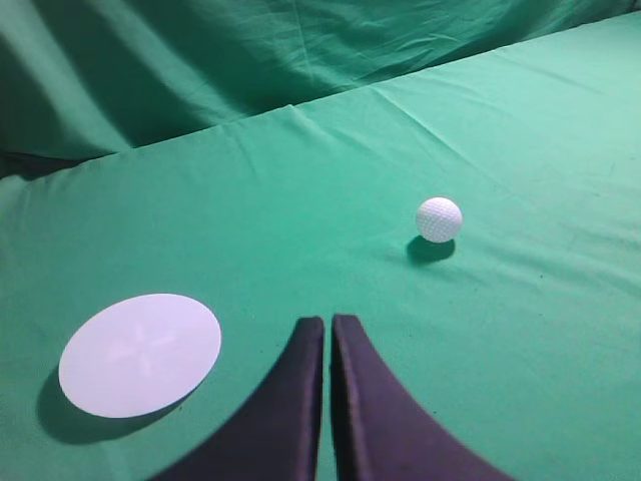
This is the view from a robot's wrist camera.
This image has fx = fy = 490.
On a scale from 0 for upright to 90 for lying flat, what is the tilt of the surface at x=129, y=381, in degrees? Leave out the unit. 84
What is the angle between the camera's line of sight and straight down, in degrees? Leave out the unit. 53
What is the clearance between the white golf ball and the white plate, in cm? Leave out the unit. 19
